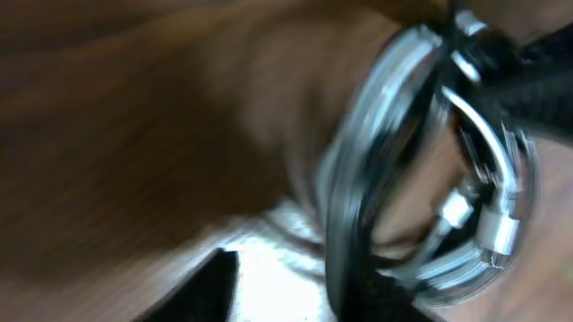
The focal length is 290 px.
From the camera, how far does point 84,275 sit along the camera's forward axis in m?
0.097

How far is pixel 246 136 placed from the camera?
0.354 feet

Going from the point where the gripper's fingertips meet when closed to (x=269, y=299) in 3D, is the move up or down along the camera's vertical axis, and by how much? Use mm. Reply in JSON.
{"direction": "down", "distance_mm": 25}

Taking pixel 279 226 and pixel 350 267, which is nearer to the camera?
pixel 350 267

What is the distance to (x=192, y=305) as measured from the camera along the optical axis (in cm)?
5.9

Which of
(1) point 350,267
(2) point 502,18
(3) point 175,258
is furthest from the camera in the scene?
(2) point 502,18

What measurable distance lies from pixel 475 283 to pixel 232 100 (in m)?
0.156

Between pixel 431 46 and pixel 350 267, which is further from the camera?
pixel 431 46

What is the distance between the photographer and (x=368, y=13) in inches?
4.57

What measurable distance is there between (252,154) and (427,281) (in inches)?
4.08

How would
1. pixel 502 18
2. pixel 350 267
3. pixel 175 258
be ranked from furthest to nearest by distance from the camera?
pixel 502 18
pixel 175 258
pixel 350 267

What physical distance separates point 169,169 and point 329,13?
83 mm

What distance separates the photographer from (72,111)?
8.8cm

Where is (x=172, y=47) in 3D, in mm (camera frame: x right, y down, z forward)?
(-38, -37, 94)

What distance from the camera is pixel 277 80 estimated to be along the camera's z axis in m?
0.108

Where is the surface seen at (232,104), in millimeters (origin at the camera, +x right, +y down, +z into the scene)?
(-20, -21, 104)

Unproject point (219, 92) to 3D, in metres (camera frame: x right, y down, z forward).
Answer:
(-0.024, -0.024, 0.102)

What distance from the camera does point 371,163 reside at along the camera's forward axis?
0.112m

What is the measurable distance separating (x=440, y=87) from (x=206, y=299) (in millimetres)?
114

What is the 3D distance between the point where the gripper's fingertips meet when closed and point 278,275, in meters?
0.031

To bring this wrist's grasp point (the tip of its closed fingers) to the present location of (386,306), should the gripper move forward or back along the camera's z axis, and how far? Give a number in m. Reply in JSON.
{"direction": "back", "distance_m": 0.036}

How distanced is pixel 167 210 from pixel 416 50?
0.368 feet

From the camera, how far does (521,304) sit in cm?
19.0

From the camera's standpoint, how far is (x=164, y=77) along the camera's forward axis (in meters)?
0.095

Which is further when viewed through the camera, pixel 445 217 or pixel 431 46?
pixel 445 217

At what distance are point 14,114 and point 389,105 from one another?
0.122 m

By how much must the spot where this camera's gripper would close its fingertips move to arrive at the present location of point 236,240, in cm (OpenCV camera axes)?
(-1.9, -0.3, 1.8)
